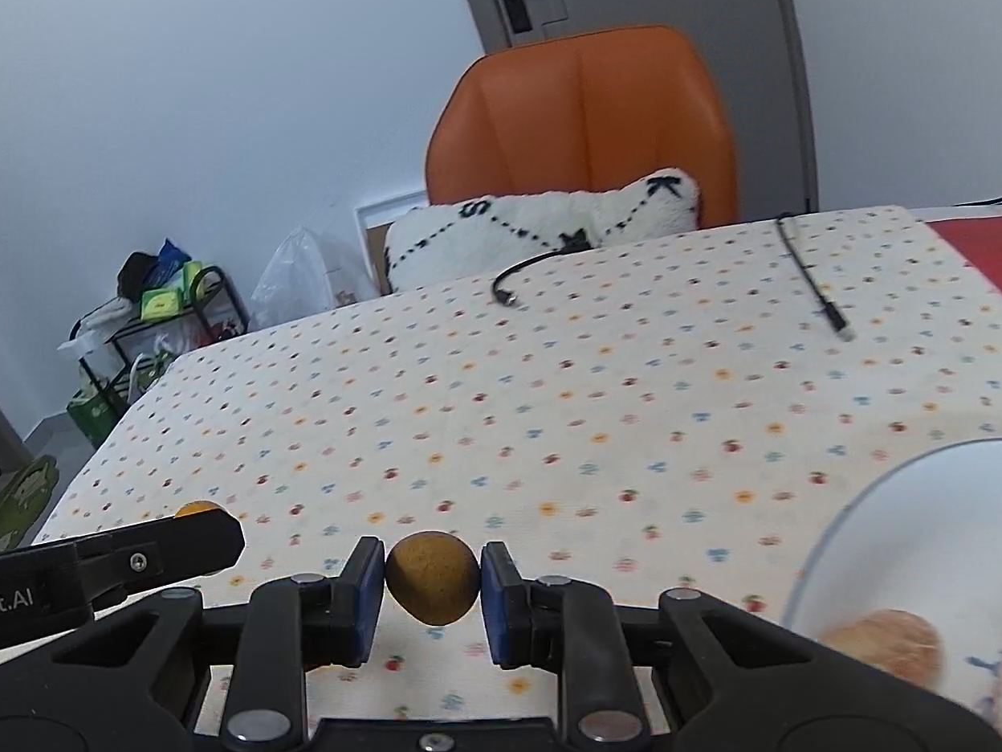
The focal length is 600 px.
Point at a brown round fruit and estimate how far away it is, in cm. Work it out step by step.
Pixel: (429, 574)
Edge pixels: (400, 541), (468, 610)
Size in the image = √((468 − 400)² + (610 − 541)²) = 97 px
Physical size ≈ 2.2 cm
Depth = focal length × physical size ÷ size in the image = 600 × 2.2 ÷ 97 = 13.6 cm
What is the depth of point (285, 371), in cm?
47.0
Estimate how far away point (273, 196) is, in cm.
171.6
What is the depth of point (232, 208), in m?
1.750
